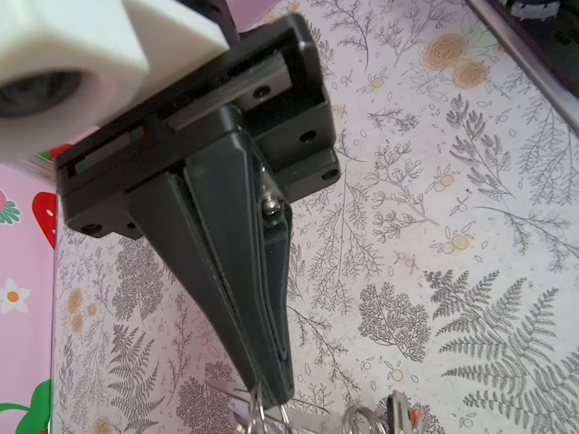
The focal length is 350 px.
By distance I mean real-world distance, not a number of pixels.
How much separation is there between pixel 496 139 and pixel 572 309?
14.7 centimetres

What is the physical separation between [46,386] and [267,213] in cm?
61.0

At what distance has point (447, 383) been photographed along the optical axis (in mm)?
291

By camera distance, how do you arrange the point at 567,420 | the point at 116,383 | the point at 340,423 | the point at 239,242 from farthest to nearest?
the point at 116,383 > the point at 340,423 > the point at 567,420 > the point at 239,242

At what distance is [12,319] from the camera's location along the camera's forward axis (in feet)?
1.692

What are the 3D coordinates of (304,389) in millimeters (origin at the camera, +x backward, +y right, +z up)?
(-333, 14, -161)

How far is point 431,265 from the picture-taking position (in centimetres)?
33.0

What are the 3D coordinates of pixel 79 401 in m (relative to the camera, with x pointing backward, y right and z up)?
(-0.454, -0.313, -0.255)

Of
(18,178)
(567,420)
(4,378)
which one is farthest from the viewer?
(18,178)

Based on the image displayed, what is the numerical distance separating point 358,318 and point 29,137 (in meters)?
0.318

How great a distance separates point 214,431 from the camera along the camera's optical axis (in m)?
0.354

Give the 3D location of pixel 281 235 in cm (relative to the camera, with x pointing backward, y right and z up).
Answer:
(-14.7, -0.4, -0.8)

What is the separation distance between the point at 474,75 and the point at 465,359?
0.254m

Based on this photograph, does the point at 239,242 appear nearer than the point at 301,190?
Yes

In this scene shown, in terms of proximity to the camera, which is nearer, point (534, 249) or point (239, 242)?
point (239, 242)

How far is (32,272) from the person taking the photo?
1.909 ft

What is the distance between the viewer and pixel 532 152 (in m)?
0.333

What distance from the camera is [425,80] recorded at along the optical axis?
0.402 metres

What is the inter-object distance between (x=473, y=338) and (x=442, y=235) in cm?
8.7

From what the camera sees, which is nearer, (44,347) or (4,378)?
(4,378)

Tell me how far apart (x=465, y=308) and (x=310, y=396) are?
6.17 inches

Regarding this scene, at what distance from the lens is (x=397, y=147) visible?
0.387m

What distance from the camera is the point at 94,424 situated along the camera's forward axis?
428 mm
